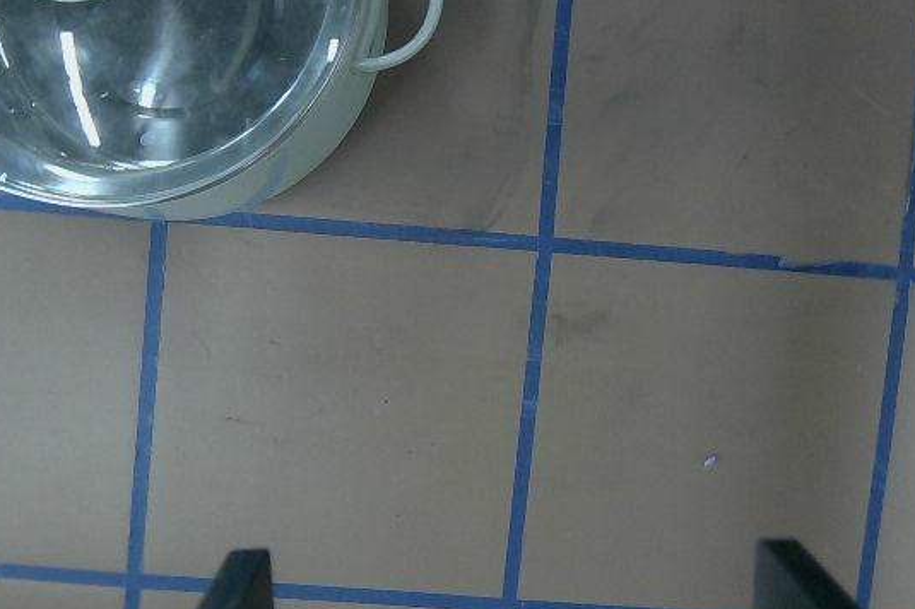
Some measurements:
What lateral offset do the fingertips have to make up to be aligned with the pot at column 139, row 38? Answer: Maybe 16.5 centimeters left.
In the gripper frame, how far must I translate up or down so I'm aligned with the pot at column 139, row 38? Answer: About 15.0 centimeters up.
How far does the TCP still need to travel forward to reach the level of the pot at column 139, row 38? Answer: 24.3 centimeters from the fingertips.
